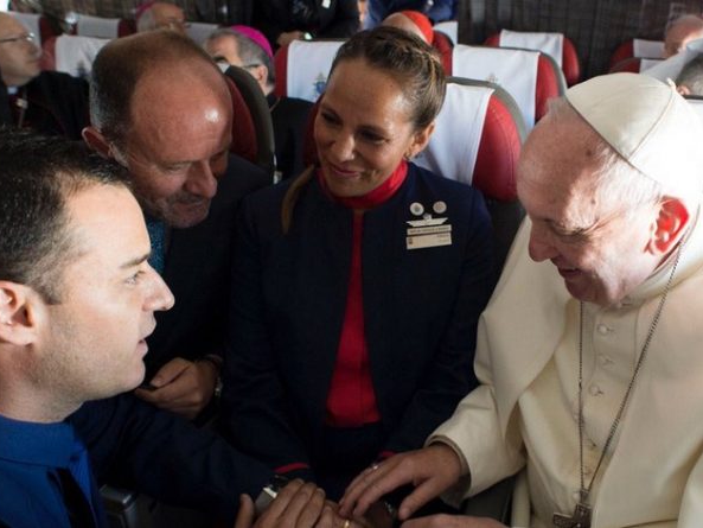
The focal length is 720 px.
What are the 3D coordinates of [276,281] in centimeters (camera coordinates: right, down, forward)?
(-19, 5, 184)

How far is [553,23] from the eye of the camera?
18.4ft

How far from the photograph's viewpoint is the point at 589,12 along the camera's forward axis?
552 centimetres

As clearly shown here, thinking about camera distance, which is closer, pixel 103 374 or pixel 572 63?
pixel 103 374

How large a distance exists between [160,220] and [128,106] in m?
0.30

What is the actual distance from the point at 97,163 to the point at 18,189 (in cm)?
15

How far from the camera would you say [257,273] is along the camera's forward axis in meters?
1.87

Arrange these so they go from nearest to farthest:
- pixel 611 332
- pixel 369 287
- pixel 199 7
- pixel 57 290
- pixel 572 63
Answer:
pixel 57 290 → pixel 611 332 → pixel 369 287 → pixel 572 63 → pixel 199 7

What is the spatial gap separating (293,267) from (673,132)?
96cm

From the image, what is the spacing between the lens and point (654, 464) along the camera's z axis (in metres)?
1.36

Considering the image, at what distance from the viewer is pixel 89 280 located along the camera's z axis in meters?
1.14

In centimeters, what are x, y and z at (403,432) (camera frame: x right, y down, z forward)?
(13, 43, 182)

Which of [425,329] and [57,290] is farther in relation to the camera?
[425,329]

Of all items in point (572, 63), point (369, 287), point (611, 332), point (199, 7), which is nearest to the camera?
point (611, 332)

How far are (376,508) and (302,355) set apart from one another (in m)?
0.42

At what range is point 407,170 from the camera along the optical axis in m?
1.87

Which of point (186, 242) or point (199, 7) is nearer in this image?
point (186, 242)

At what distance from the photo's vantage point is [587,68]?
570 cm

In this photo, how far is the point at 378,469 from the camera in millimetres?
1635

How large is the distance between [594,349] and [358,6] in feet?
14.7

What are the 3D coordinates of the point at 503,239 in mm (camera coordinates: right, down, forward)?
(437, -72, 2057)

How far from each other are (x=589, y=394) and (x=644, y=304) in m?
0.25

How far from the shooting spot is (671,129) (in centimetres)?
126
